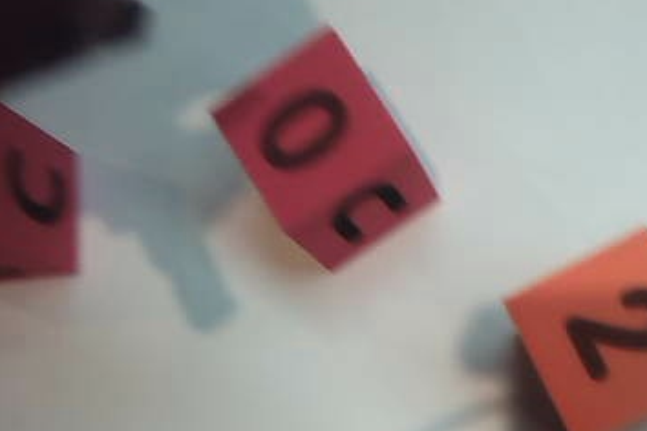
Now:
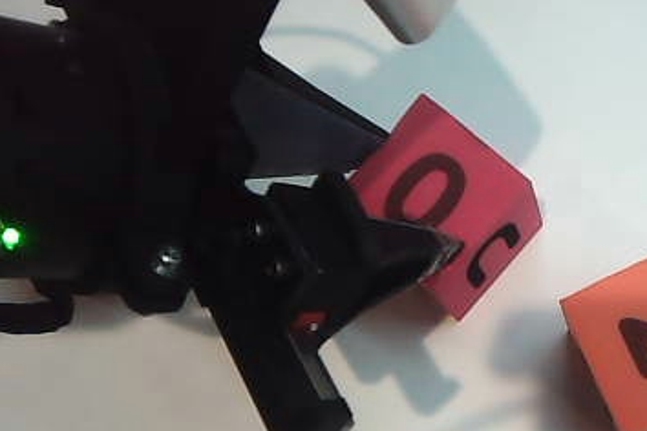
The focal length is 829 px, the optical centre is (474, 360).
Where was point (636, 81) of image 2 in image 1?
[582, 73]
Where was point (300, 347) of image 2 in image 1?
moved
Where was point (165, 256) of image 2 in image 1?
moved
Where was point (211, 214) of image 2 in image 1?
moved
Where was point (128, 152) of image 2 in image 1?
moved
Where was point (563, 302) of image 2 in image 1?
[508, 303]
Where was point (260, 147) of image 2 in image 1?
moved
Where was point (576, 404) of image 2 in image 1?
[528, 408]
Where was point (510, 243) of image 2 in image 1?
moved
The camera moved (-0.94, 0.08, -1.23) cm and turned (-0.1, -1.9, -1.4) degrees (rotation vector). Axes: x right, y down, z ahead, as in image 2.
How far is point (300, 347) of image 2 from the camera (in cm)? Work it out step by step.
In image 1: it moved, so can't triangulate
Estimated depth ≈ 19.2 cm
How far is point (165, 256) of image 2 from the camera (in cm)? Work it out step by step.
In image 1: it moved, so can't triangulate
Estimated depth ≈ 19.1 cm
